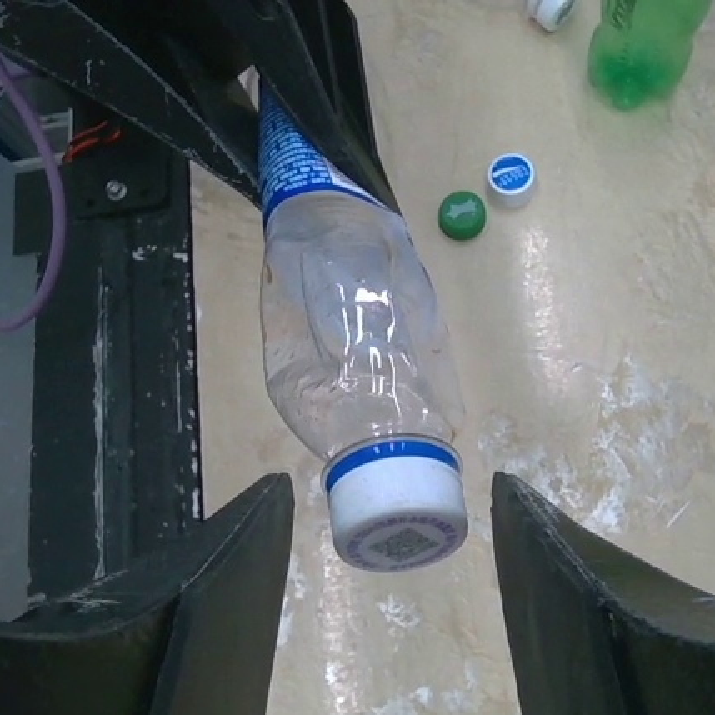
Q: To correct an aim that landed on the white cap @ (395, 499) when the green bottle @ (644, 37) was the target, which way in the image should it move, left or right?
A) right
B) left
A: A
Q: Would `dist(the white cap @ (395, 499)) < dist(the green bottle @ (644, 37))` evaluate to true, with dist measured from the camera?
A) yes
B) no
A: A
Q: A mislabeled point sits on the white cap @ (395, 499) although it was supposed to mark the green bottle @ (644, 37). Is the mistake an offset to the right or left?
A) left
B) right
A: A
